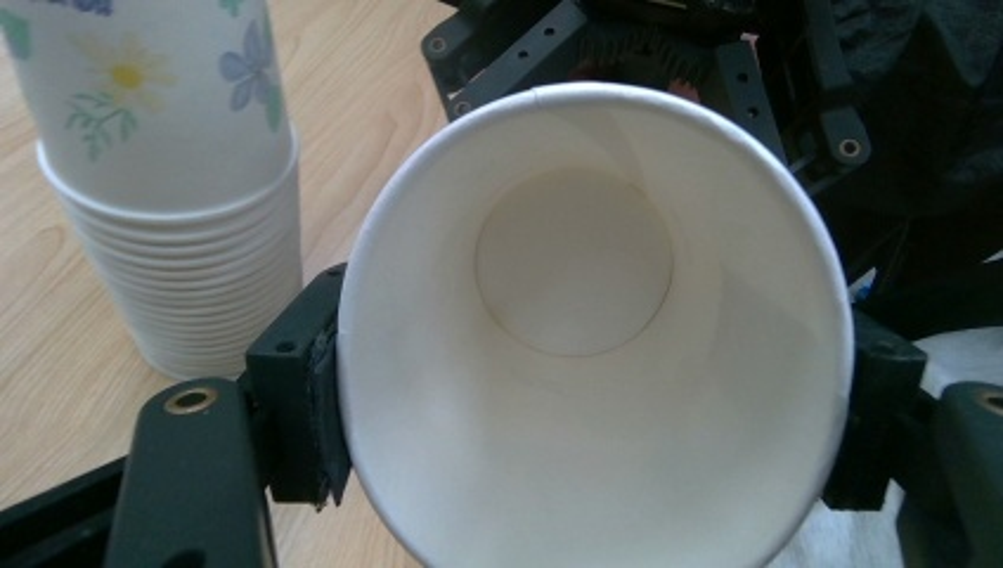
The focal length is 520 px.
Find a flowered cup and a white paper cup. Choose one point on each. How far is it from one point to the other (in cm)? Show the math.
Flowered cup: pixel (147, 74), depth ≈ 12.3 cm
White paper cup: pixel (594, 320), depth ≈ 13.4 cm
Difference in the image plane ≈ 12.5 cm
Depth difference = 13.4 - 12.3 = 1.1 cm
Straight-line distance = √(difference in the image plane² + depth difference²) = √(12.5² + 1.1²) = 12.5 cm
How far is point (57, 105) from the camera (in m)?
0.127
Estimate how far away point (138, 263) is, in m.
0.162
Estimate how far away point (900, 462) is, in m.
0.070
